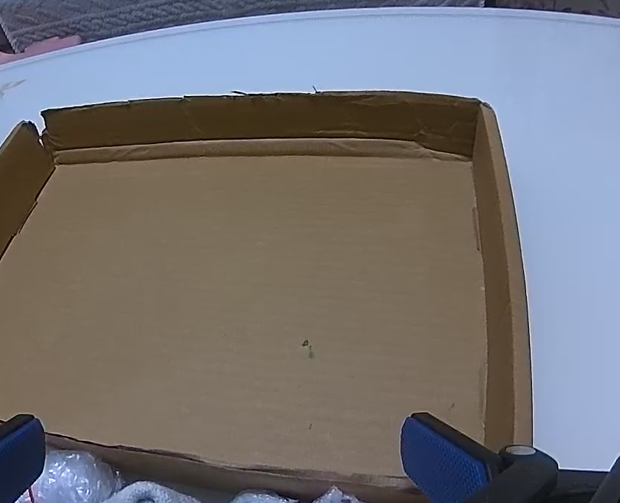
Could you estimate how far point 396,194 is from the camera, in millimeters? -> That's 327 mm.
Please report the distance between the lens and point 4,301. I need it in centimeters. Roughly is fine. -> Its depth is about 30 cm.
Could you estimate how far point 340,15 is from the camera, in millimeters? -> About 508 mm.
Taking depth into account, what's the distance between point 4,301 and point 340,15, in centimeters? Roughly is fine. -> ~40 cm
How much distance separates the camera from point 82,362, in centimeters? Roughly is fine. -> 27 cm or so.
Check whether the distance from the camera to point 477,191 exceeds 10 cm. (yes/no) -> yes
